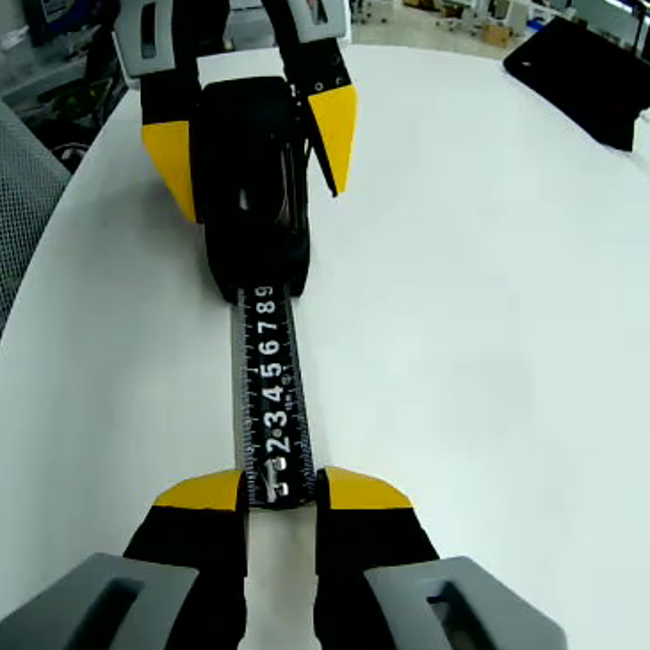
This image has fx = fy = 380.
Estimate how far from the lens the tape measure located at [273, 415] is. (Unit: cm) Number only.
12.9
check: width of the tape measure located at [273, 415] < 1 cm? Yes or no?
No.
